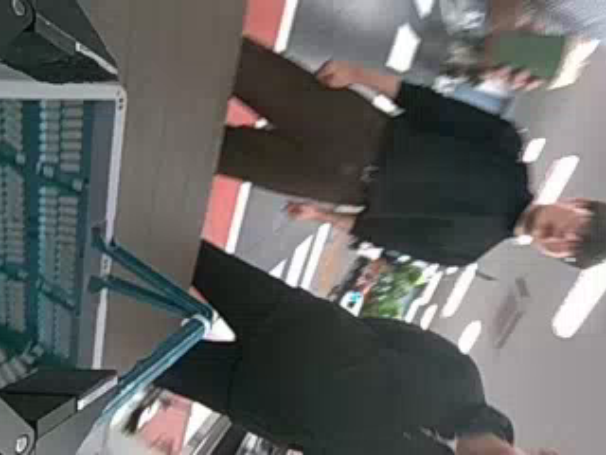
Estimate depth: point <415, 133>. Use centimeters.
The depth is 118.2 cm.
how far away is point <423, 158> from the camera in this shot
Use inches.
45.6 in from the camera.
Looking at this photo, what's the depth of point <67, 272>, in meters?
Maybe 0.372 m.
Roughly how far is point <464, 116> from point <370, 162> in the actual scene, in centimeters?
Around 29.5 cm.
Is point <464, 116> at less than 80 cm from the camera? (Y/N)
N
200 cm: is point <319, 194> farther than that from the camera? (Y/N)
N
